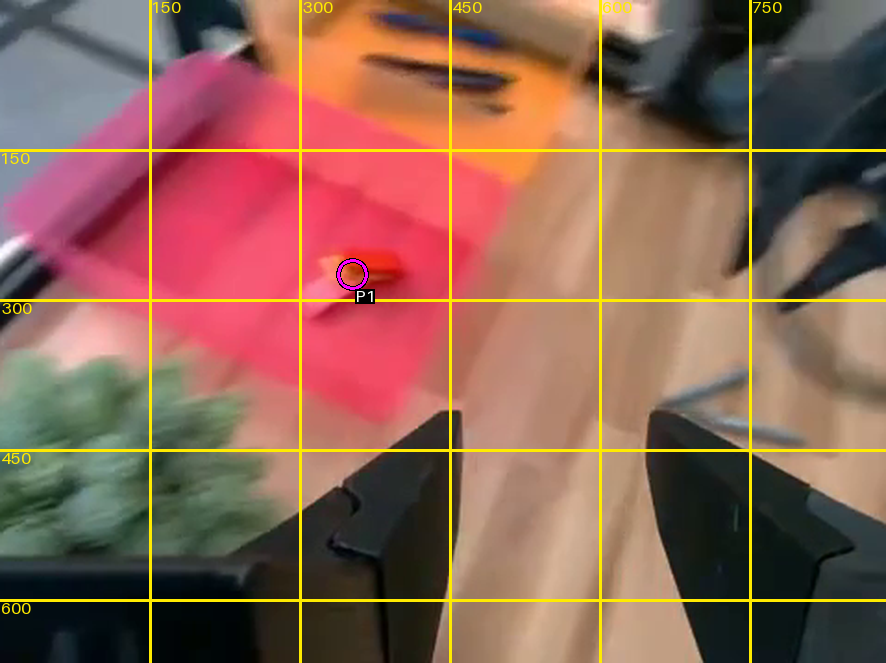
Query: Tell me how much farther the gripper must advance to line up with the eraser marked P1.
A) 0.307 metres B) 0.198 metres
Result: A
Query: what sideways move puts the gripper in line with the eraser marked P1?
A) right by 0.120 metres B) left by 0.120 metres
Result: B
